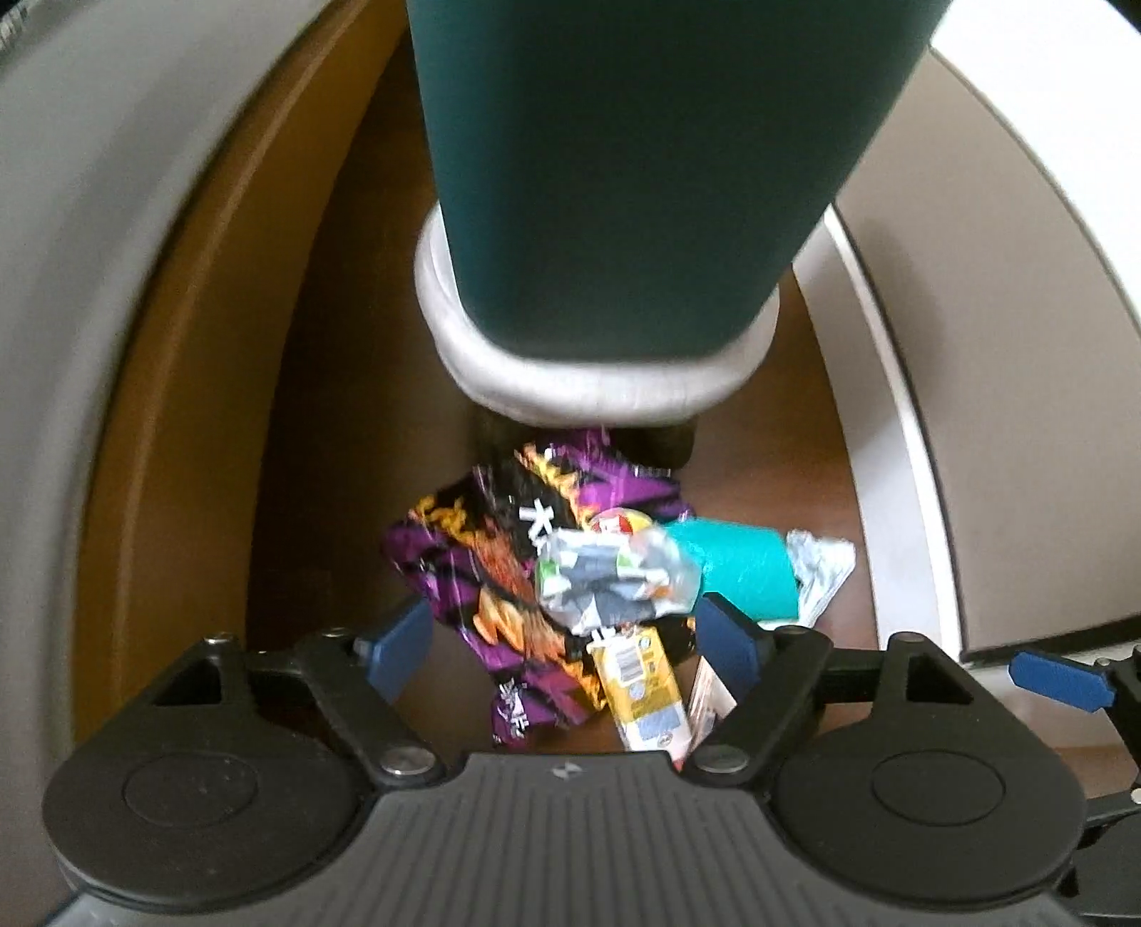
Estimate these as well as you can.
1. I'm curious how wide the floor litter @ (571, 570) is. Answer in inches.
approx. 2.4 inches
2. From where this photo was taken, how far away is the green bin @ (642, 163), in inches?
approx. 7.0 inches
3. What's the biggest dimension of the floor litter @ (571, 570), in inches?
approx. 4.4 inches
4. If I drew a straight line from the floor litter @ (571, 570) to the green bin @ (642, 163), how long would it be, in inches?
approx. 10.0 inches
